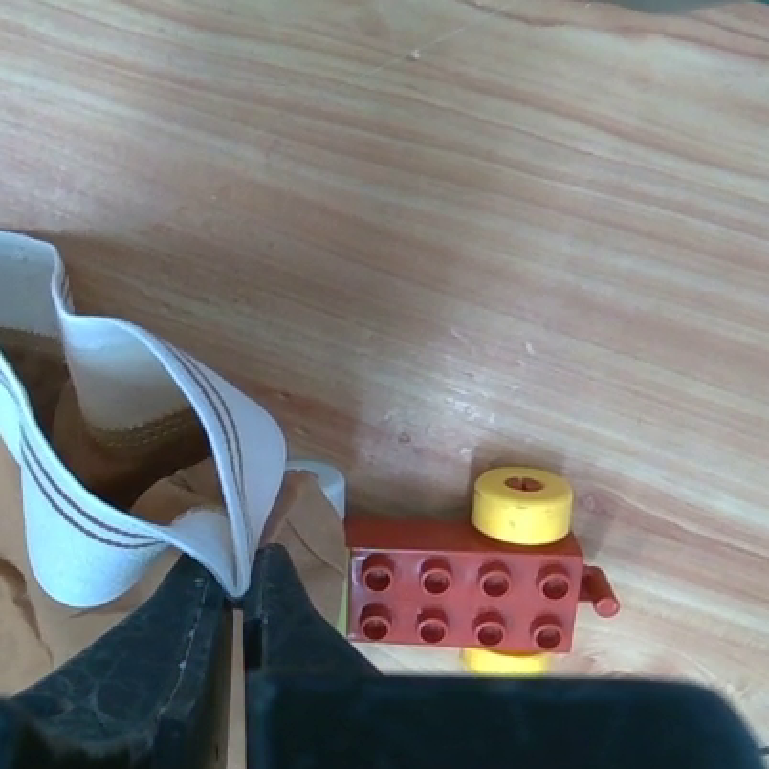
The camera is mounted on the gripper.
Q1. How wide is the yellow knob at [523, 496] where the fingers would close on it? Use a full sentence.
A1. From the image, the width of the yellow knob at [523, 496] is estimated at 26 mm.

